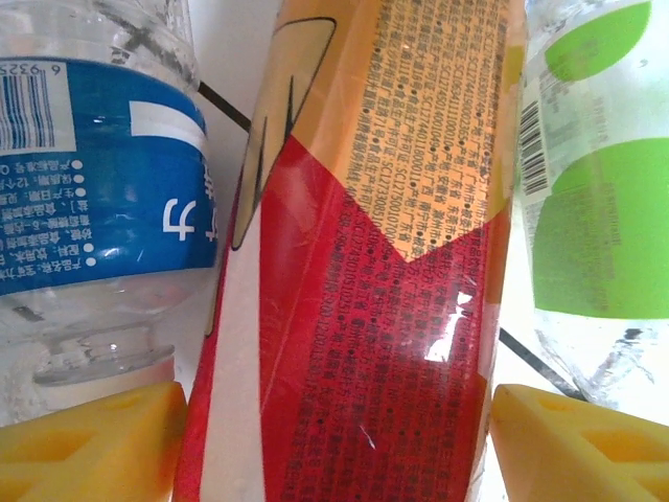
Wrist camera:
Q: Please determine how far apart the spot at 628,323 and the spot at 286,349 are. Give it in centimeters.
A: 8.2 cm
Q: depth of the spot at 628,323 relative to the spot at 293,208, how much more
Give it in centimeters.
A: 2.1 cm
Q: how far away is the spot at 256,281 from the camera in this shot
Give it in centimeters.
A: 7.6 cm
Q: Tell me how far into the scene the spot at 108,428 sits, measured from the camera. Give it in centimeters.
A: 7.0 cm
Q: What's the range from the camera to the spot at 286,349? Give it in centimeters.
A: 7.3 cm
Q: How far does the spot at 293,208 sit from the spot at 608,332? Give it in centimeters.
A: 8.6 cm
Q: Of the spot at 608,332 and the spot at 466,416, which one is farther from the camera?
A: the spot at 608,332
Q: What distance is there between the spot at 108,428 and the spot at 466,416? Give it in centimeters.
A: 6.3 cm
